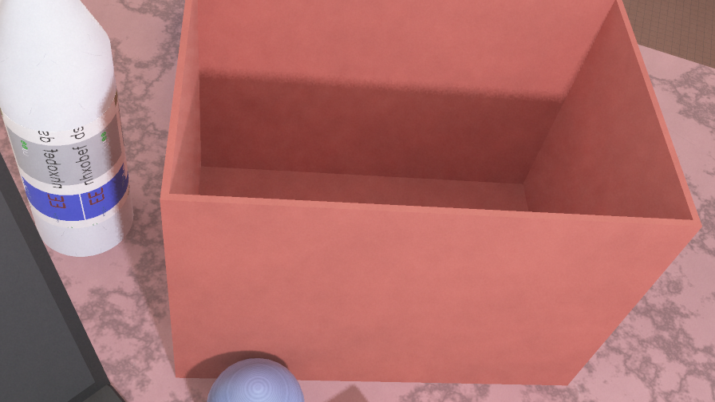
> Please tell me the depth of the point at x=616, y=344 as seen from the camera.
~662mm.
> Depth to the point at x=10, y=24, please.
~474mm.
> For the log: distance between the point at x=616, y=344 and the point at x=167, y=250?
~389mm.
